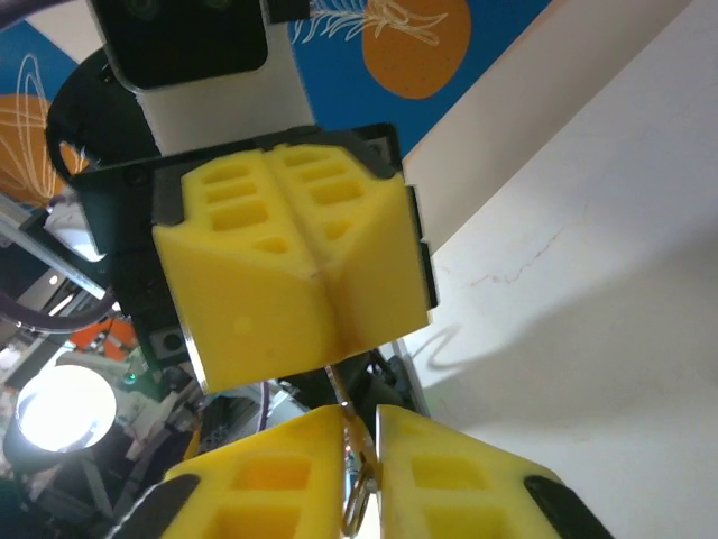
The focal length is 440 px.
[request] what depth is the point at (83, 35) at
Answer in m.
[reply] around 0.582 metres
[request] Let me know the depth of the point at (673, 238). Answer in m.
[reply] around 0.361 metres
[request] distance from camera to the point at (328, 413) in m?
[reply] around 0.085 metres
